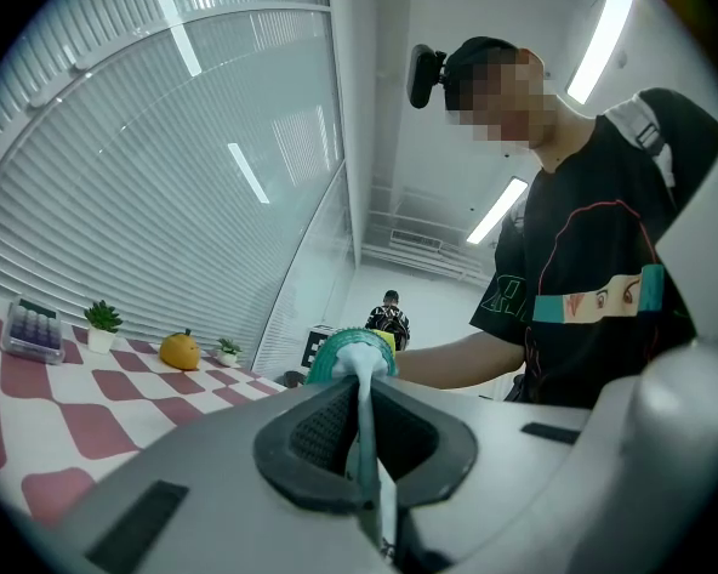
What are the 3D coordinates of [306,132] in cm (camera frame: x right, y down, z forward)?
(-26.7, -79.1, 75.0)

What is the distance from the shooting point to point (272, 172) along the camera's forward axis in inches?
25.58

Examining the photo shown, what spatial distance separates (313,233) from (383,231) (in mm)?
2432

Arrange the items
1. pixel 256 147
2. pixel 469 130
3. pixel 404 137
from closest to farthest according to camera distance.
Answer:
pixel 256 147, pixel 469 130, pixel 404 137

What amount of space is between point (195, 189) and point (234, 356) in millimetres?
496

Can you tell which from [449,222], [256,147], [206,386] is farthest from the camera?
[449,222]

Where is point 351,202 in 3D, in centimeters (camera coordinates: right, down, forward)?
(-8.0, -88.3, 179.4)

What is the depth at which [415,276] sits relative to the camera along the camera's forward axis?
3.415 m

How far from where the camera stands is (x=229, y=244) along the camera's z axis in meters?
0.561

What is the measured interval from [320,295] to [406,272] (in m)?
2.181

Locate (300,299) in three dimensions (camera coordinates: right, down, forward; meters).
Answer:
(-0.414, 0.087, 1.255)

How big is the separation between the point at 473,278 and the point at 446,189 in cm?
169.3

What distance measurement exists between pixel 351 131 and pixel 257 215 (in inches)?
44.93

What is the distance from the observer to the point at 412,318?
310.2 centimetres

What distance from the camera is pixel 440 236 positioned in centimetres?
306.6

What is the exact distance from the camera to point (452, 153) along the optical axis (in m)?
1.797

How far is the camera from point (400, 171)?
225.7 cm

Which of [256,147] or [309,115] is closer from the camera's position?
[256,147]

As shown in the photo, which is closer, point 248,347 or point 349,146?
point 248,347

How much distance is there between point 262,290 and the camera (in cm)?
82.5

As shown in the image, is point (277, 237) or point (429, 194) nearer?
point (277, 237)

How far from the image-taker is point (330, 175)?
118.7 centimetres

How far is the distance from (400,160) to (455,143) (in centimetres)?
72.3
